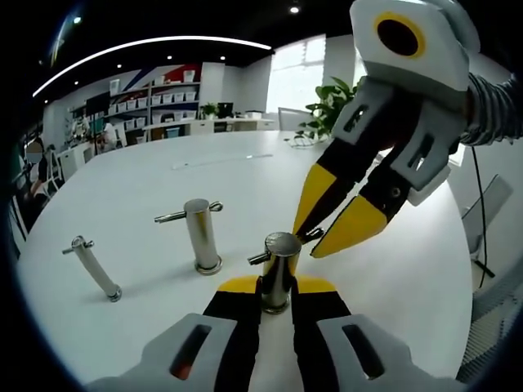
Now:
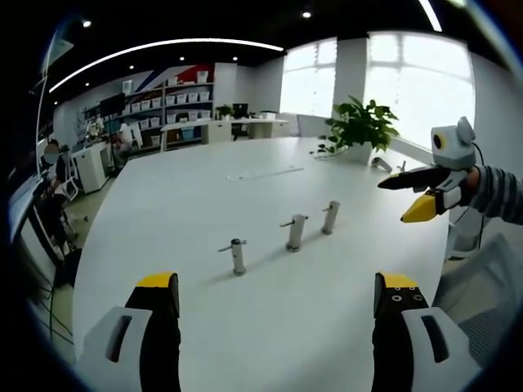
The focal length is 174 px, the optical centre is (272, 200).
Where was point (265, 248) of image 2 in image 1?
[163, 262]
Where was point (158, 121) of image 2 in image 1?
[144, 121]
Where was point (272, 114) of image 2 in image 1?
[258, 114]
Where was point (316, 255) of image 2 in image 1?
hidden
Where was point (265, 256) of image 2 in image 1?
[156, 277]
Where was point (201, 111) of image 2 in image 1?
[186, 111]
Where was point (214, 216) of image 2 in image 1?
[127, 210]
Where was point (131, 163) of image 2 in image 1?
[94, 158]
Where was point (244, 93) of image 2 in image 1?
[231, 93]
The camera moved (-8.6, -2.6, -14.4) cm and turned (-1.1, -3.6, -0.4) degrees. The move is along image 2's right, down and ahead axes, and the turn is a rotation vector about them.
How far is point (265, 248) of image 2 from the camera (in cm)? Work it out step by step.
In image 1: (163, 262)
Lens distortion: too large to triangulate
Depth by eye ≈ 28.7 cm
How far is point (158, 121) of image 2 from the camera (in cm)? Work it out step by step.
In image 1: (144, 121)
Lens distortion: too large to triangulate
Depth by eye ≈ 368.5 cm
